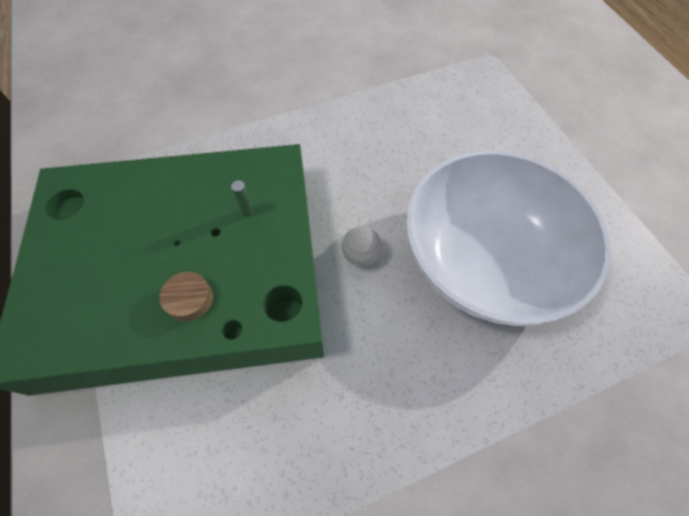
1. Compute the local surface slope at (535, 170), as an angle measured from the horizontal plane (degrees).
78
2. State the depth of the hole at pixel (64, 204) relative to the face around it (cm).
0.8
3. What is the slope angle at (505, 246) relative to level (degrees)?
0
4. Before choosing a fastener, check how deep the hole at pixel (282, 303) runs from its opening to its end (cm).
2.3
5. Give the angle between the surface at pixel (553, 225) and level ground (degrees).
43
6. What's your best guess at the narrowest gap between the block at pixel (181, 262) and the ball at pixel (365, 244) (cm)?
1.9
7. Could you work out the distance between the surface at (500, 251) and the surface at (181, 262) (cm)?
20.1
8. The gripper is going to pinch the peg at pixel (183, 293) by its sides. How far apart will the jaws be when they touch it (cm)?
2.5
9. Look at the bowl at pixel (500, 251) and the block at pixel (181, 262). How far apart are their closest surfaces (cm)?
5.7
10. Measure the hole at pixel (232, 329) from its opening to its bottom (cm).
1.2
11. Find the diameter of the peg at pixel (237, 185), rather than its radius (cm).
0.7
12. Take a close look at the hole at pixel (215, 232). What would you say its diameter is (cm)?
0.6
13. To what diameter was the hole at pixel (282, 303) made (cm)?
2.1
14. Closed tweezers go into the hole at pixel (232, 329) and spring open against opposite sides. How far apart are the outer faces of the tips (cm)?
1.1
